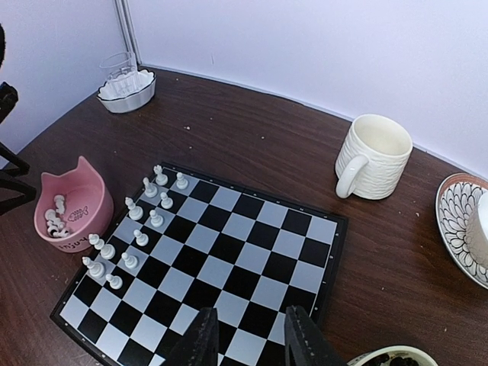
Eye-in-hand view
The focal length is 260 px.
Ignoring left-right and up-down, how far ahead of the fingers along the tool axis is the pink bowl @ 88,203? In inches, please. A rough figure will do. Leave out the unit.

9

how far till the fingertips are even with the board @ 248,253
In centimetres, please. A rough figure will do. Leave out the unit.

16

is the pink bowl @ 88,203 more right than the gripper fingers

no

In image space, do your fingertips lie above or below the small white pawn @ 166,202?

below

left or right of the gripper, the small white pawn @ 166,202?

left

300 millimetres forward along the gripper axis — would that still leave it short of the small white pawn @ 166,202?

no

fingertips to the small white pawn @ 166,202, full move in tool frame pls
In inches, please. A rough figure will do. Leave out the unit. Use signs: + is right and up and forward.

[-4, -3, 9]

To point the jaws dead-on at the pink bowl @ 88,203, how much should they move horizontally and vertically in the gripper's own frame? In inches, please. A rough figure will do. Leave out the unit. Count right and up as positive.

[-10, -3]

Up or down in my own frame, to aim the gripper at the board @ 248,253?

down

